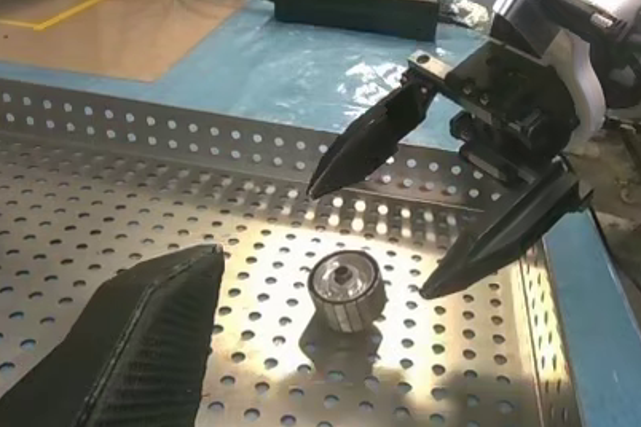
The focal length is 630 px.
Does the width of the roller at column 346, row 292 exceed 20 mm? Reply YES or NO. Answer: YES.
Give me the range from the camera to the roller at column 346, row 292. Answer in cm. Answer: That's 28.8 cm.
